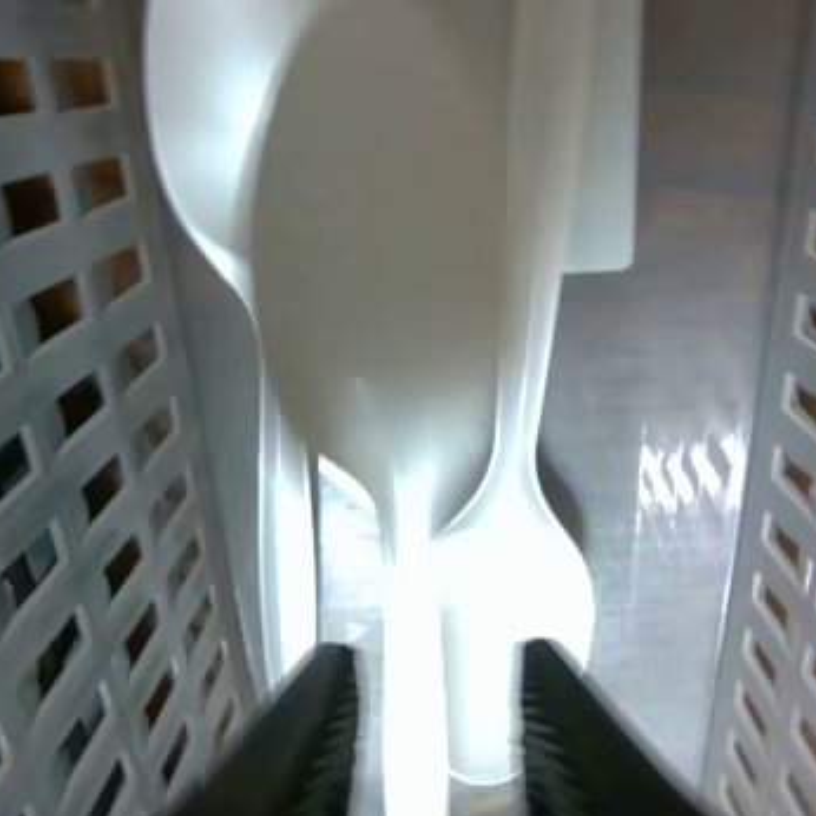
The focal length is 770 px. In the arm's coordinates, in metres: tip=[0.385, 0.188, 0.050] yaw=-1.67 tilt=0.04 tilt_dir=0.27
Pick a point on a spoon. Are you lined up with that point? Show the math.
Spoon: pixel (517, 590)
Going straight down, the gripper lands at: (429, 498)
Offset right in the image ≈ 0.017 m
Offset up in the image ≈ -0.021 m
Image right, in the arm's axes = (cos(yaw), sin(yaw)) = (cos(-1.67), sin(-1.67)) = (-0.099, -0.995)
Image up, in the arm's axes = (-sin(yaw), cos(yaw)) = (0.995, -0.099)
Move = offset right * image right + offset up * image up = 0.017 * (-0.099, -0.995) + (-0.021) * (0.995, -0.099) = (-0.023, -0.015) m
Goal = tip + move = (0.385, 0.188) + (-0.023, -0.015) = (0.362, 0.173) m
Length of the move = sqrt((-0.023)^2 + (-0.015)^2) = 0.027 m
Lined up (within 0.02 m)? 0.027 >= 0.02, so no
